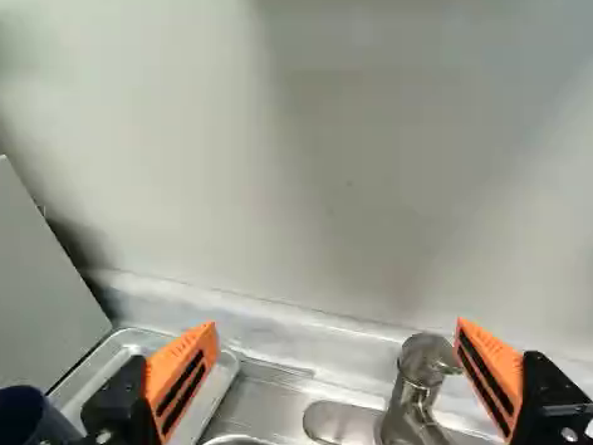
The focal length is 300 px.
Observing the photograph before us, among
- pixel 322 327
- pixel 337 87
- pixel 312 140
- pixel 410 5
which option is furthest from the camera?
pixel 322 327

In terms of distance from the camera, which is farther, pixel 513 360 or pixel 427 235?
pixel 427 235

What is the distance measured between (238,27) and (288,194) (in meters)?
0.157

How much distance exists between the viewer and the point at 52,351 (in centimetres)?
42.9

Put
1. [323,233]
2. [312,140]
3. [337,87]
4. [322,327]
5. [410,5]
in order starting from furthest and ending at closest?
[322,327]
[323,233]
[312,140]
[337,87]
[410,5]

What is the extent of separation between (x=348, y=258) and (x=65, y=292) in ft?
1.287

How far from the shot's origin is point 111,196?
46.0 centimetres

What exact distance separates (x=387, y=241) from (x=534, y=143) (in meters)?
0.165

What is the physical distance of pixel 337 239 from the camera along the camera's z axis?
362 mm

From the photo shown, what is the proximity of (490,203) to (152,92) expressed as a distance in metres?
0.366

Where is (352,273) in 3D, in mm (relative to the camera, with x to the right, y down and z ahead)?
(73, 66, 379)

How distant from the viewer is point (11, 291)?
15.03 inches

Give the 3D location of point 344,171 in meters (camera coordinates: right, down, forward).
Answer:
(0.051, -0.053, 0.318)

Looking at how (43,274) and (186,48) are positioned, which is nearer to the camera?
(186,48)

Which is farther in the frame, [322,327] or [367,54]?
[322,327]

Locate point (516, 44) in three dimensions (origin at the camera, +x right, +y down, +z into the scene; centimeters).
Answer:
(16.5, -13.3, 22.0)

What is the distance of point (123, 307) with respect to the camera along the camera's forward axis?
546mm

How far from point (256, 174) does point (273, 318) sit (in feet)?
0.702

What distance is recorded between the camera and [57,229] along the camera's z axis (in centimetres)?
54.7

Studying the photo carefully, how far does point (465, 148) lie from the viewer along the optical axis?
0.870ft

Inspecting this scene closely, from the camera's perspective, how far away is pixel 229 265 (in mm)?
449

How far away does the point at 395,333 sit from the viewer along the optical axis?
15.35 inches

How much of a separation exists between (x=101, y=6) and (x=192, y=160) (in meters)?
0.155
